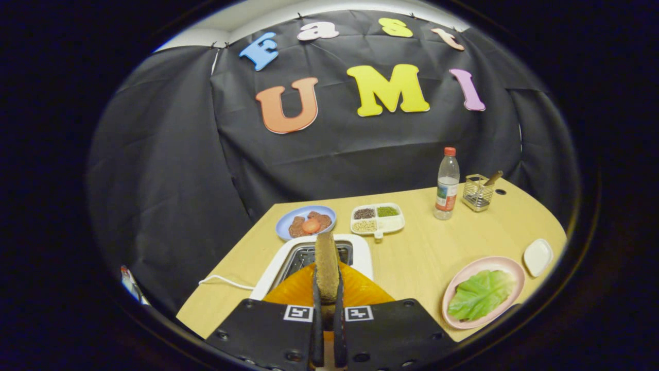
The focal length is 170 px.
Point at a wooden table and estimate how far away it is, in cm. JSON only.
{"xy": [427, 247], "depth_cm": 34.2}
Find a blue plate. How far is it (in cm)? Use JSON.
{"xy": [288, 219], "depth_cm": 58.6}
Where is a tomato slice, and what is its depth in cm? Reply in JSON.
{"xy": [311, 225], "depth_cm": 50.8}
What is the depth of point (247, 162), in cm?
74.7
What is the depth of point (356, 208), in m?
0.587
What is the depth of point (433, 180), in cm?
75.9
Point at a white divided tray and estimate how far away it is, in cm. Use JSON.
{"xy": [394, 224], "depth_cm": 45.0}
